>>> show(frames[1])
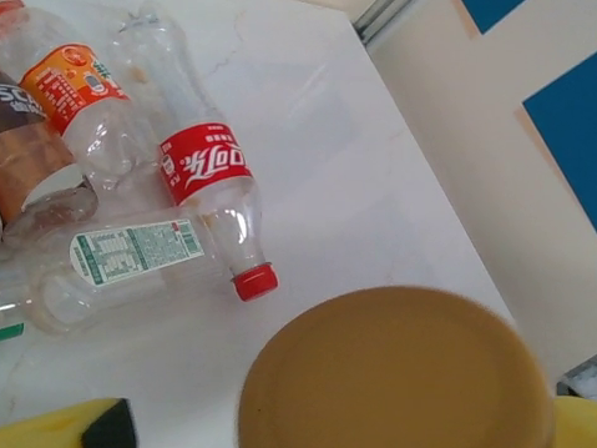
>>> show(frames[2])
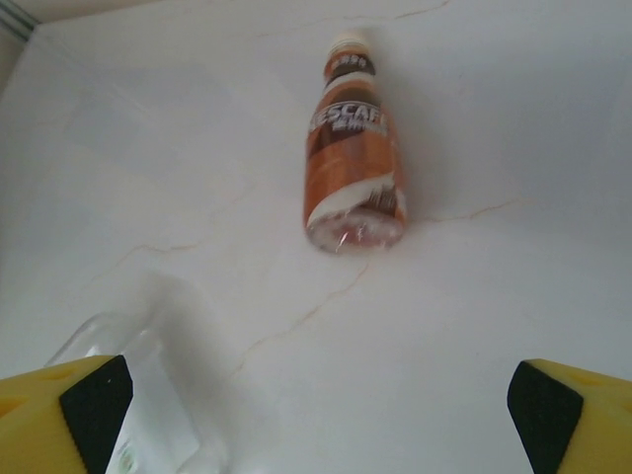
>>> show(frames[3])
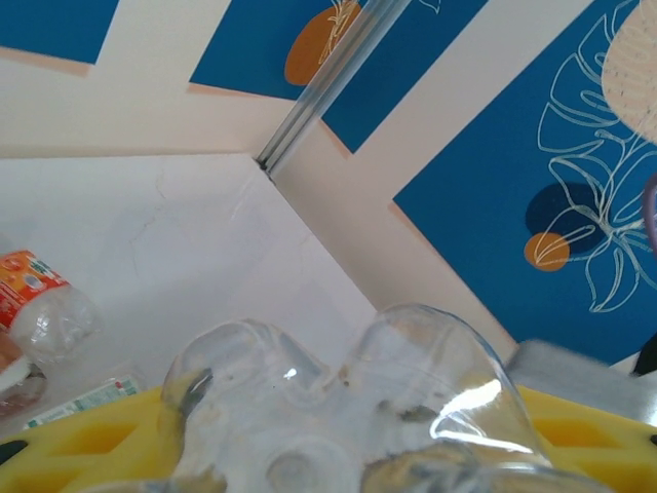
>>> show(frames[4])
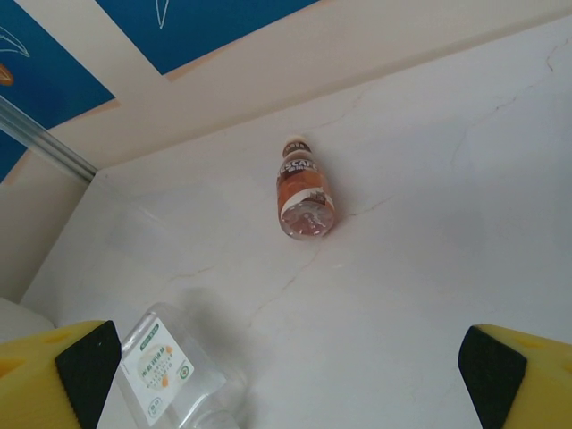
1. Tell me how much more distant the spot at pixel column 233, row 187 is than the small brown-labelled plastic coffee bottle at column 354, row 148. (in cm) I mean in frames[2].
10 cm
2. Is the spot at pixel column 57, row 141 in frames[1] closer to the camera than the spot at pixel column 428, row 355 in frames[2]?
No
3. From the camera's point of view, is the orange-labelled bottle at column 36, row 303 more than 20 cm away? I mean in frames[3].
Yes
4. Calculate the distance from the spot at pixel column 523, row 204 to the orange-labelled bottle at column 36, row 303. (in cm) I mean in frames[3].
62 cm
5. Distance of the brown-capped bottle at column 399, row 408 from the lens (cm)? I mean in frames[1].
7 cm
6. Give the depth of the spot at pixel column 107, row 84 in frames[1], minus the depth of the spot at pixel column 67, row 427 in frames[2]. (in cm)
25 cm
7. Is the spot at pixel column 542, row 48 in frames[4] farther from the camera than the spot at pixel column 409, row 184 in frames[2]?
Yes
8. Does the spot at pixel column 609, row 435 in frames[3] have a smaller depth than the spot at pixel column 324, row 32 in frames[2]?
Yes
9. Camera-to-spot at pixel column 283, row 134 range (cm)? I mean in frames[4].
53 cm
